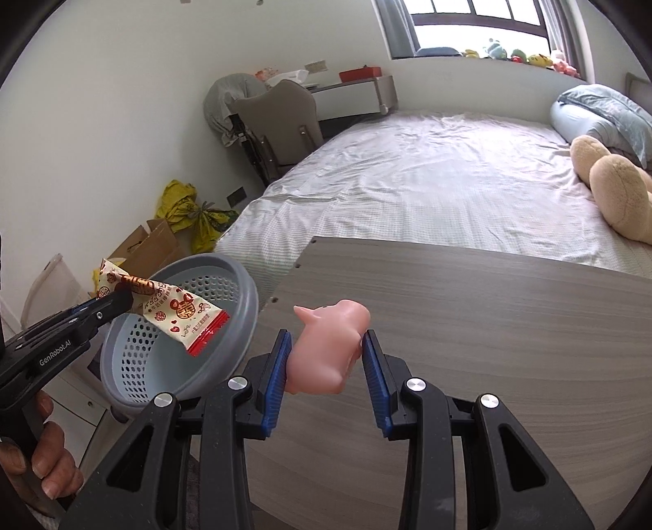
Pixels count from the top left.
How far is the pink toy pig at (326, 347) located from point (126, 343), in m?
About 0.383 m

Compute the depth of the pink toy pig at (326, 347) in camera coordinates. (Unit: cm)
About 9.9 cm

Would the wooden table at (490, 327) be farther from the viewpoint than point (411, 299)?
No

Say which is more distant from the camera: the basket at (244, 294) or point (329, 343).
The basket at (244, 294)

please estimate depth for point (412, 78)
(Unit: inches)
About 47.8 in

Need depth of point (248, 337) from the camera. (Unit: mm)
About 244 mm

